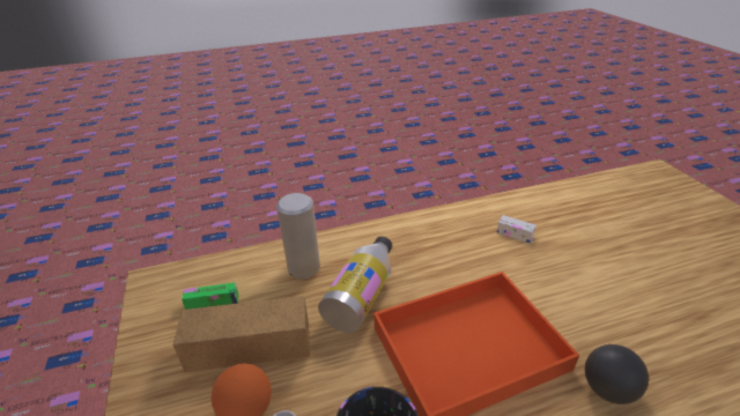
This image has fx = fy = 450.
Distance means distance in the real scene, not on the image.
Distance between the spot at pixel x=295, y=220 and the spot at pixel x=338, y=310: 14.0 cm
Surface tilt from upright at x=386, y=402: 1°
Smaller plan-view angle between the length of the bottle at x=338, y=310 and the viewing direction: 24°
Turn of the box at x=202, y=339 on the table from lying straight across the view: 8°
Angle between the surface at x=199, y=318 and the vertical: 90°
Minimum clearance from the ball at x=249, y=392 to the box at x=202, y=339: 3.1 cm
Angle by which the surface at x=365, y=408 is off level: 89°
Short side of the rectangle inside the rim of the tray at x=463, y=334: 15.2 cm
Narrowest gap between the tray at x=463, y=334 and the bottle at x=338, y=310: 0.9 cm
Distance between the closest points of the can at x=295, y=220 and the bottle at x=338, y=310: 5.2 cm
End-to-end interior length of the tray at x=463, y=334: 20.0 cm
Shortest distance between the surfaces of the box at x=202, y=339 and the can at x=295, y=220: 8.7 cm
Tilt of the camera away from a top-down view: 54°
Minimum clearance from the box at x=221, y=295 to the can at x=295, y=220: 8.1 cm
